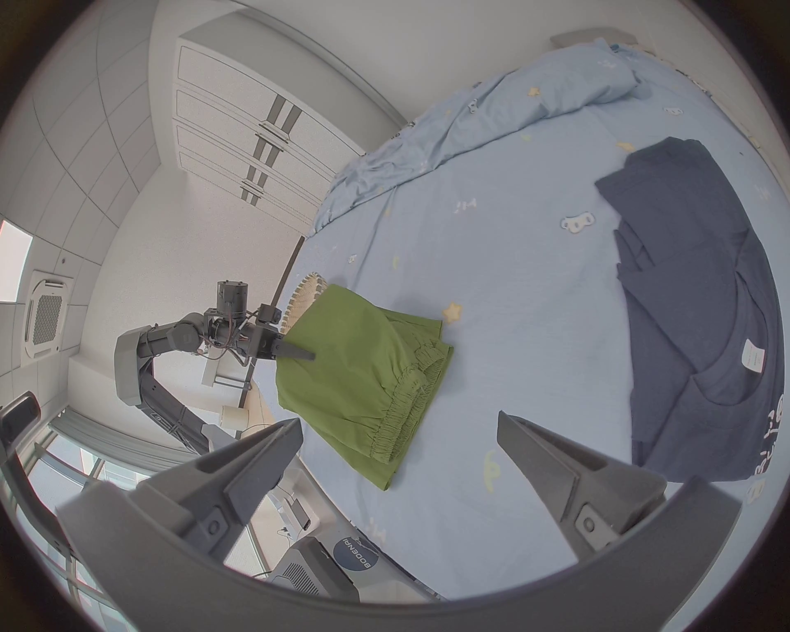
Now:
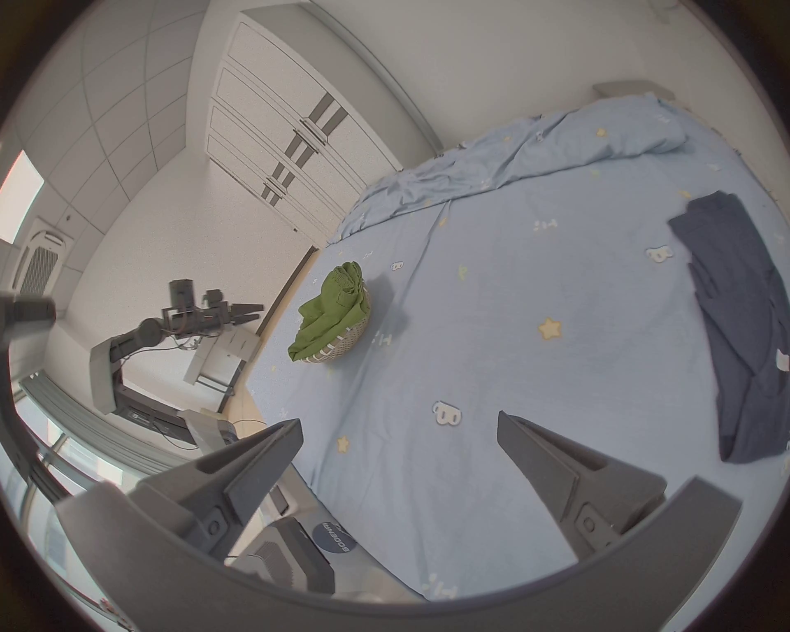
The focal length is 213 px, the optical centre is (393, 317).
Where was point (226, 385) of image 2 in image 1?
[243, 381]
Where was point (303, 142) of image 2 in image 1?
[267, 143]
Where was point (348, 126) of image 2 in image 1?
[305, 122]
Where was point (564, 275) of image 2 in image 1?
[472, 258]
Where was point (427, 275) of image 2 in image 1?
[371, 267]
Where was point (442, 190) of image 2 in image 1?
[389, 177]
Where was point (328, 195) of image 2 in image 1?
[302, 188]
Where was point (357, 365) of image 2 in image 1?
hidden
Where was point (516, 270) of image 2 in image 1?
[434, 257]
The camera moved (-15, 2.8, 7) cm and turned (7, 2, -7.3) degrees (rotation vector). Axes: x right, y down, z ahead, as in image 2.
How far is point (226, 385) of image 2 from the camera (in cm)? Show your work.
Same point in image 1: (243, 381)
Lens distortion: too large to triangulate
Depth by eye ≈ 262.9 cm
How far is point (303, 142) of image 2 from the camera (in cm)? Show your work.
Same point in image 1: (267, 143)
Lens distortion: too large to triangulate
Depth by eye ≈ 115.8 cm
